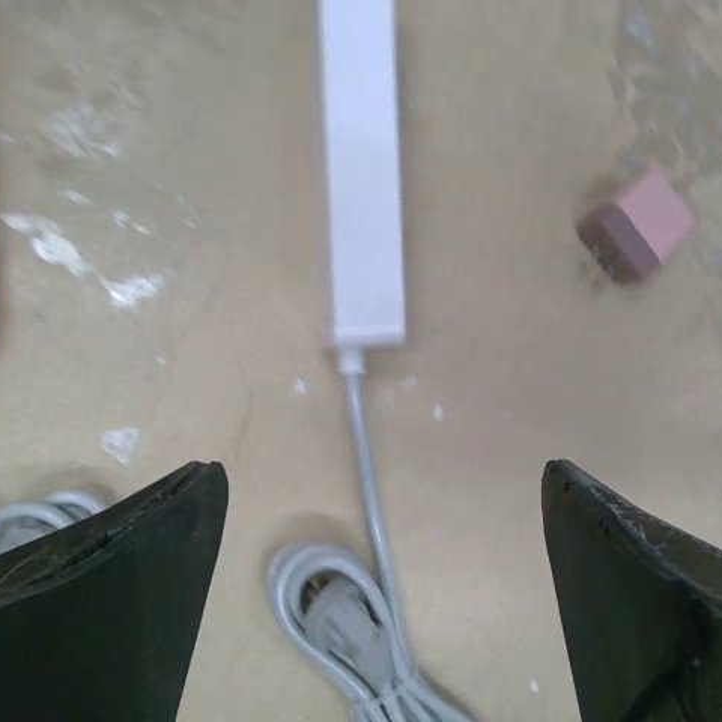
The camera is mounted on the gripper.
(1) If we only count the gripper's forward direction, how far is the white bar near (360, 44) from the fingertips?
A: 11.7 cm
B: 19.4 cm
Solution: B
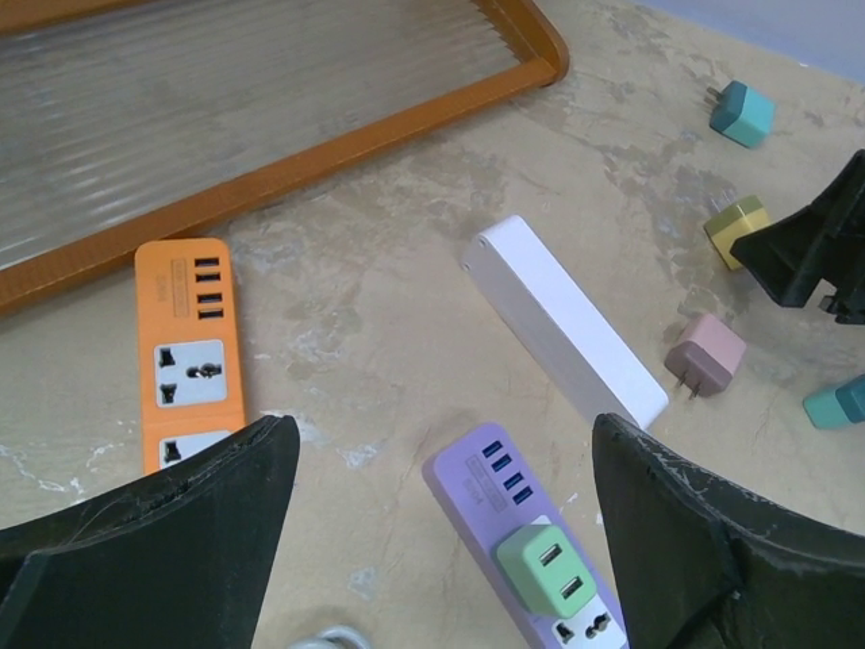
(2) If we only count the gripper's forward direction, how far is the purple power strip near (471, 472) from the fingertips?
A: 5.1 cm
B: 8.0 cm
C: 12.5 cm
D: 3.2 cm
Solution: B
